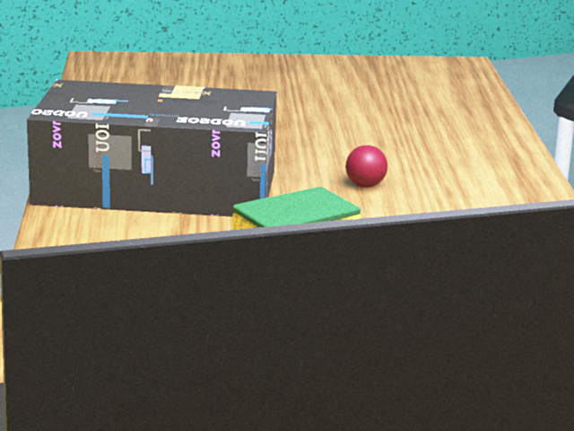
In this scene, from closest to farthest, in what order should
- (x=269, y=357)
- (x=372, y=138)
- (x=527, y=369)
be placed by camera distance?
(x=269, y=357)
(x=527, y=369)
(x=372, y=138)

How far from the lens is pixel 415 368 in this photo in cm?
77.3

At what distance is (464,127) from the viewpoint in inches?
60.93

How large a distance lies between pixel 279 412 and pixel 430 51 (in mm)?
3721

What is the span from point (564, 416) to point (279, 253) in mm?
217

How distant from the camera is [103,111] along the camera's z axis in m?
1.302

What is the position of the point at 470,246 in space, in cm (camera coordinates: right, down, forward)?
(9.3, 1.6, 74.3)

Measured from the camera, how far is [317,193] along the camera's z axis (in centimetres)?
126.1

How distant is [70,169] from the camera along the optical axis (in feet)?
4.240

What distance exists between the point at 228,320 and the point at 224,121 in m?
0.582

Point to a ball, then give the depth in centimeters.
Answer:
[366,166], 135.2 centimeters

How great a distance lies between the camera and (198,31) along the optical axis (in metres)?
4.083

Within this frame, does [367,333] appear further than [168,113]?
No

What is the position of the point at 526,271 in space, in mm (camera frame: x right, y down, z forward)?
(125, 29, 762)

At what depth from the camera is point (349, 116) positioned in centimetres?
156.8

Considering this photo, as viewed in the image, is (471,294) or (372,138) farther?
(372,138)

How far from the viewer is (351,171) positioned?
1.360 metres

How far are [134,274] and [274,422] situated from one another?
0.413 ft
